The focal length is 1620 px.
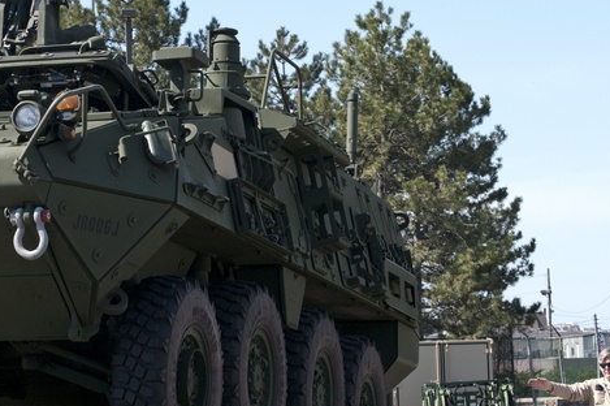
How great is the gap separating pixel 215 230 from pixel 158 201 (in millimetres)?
981

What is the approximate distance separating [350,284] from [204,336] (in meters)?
3.57

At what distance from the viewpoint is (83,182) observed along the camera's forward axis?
7.50 m

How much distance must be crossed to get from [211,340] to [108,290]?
83cm

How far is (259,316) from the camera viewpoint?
930cm

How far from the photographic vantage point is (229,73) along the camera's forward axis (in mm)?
10148

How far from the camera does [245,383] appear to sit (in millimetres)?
8926

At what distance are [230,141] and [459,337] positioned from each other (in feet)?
106

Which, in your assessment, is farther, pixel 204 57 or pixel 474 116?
pixel 474 116

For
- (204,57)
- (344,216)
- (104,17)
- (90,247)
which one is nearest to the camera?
(90,247)

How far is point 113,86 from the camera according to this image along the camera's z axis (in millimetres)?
8909

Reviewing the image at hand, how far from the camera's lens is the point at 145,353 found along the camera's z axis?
7.85m

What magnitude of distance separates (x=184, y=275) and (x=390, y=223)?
5006 mm

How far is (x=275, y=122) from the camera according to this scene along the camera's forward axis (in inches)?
400

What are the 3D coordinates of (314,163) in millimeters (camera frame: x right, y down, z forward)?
(61, -272, 11158)

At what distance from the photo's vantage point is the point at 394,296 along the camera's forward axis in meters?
13.3

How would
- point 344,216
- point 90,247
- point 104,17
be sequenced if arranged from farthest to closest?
1. point 104,17
2. point 344,216
3. point 90,247

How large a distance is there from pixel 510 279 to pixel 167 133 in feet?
112

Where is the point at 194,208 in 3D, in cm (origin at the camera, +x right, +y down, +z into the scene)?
(-56, 3, 816)

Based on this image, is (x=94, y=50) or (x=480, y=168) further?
(x=480, y=168)

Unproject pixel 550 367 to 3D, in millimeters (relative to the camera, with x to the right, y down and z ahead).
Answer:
(8677, 5829, 57796)

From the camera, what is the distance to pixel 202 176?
8.42m

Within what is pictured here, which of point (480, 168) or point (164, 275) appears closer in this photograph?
point (164, 275)
